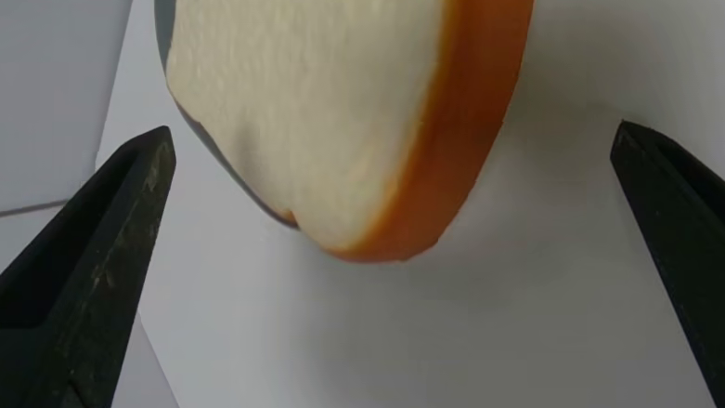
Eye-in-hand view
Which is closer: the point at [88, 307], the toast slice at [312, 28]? the point at [88, 307]
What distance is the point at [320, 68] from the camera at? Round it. approx. 13 cm
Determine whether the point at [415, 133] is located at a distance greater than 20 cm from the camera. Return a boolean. false
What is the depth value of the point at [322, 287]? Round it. approx. 22 cm
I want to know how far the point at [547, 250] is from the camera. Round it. approx. 15 cm
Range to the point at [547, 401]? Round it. approx. 16 cm
